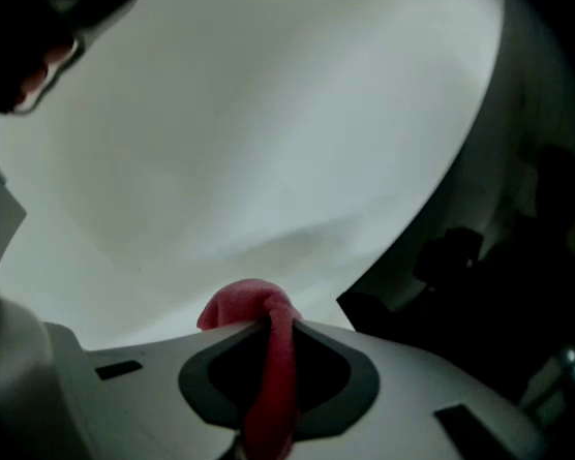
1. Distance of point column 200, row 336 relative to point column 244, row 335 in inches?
1.0 in.
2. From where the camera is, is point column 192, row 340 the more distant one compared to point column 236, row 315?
No.
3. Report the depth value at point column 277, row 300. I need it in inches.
4.2 in.
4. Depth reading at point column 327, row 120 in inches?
7.8 in.
